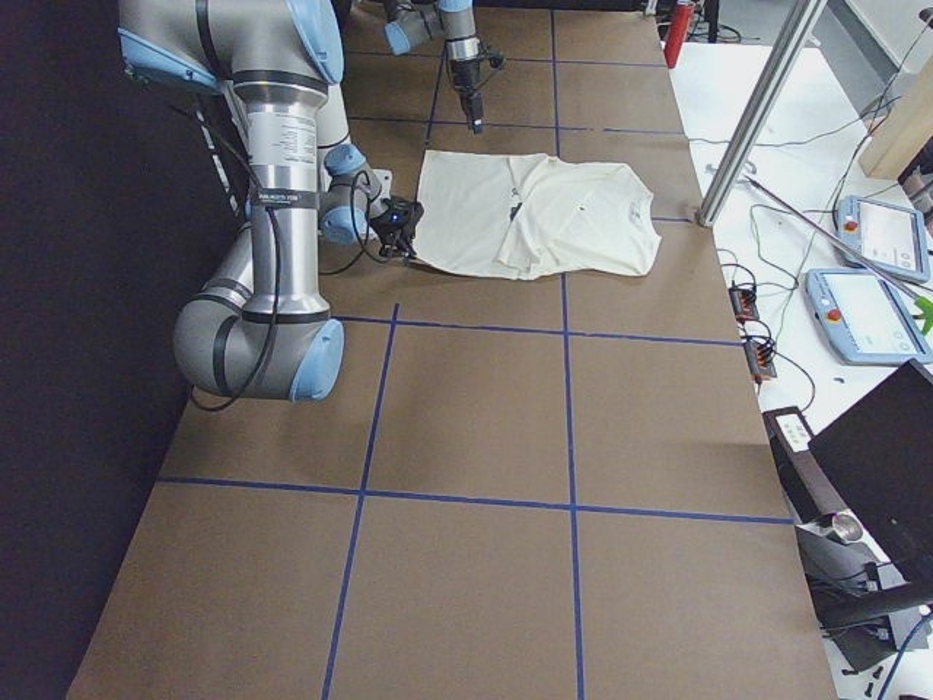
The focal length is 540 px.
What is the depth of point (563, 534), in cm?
97.8
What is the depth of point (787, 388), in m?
1.269
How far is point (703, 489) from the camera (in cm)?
102.4
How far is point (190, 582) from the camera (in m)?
0.929
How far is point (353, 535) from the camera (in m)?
0.975
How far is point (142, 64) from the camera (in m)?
0.643
